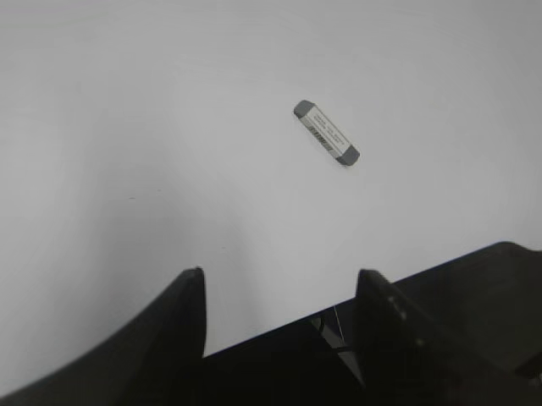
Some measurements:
The separation between the fingertips and the eraser measures 23 centimeters.
